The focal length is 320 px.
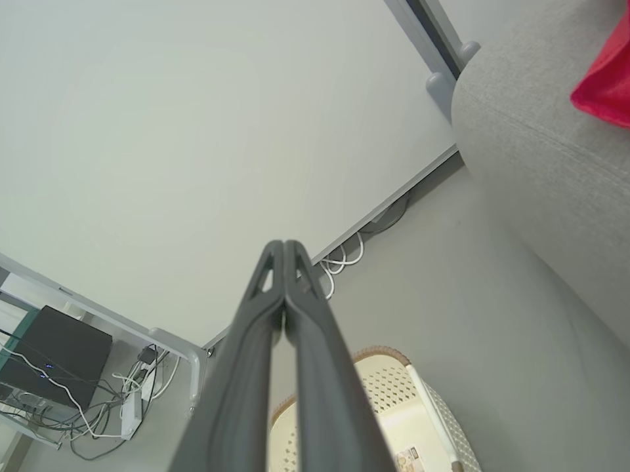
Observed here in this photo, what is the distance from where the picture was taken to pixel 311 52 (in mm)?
568

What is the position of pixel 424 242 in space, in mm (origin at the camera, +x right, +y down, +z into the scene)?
(241, 15, 732)

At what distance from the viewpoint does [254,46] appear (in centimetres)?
54.6

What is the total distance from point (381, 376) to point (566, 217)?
0.341m

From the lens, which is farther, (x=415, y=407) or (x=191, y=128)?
(x=191, y=128)

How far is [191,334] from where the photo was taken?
92.6cm

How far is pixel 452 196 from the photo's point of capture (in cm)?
75.4

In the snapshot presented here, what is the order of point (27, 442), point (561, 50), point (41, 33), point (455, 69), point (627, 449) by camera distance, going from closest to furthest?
point (561, 50), point (627, 449), point (41, 33), point (455, 69), point (27, 442)

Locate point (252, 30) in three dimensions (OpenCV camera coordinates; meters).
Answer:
(-0.107, -0.354, 0.532)

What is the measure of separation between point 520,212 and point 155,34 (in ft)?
1.962

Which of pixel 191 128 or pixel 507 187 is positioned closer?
pixel 507 187

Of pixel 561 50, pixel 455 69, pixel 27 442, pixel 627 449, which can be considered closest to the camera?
pixel 561 50

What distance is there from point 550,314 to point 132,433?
1.328m

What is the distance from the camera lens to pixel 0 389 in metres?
1.277

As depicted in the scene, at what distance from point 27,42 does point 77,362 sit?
1.729 meters

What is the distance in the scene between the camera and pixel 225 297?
86.3 centimetres

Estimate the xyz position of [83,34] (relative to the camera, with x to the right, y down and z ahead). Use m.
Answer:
(-0.386, -0.338, 0.483)

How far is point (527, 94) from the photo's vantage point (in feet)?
0.929

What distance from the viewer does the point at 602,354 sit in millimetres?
422

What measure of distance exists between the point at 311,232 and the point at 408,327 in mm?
308

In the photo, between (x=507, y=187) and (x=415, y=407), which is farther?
(x=415, y=407)

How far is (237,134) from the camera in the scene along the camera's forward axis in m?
0.625

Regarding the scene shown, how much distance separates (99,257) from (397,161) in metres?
0.735
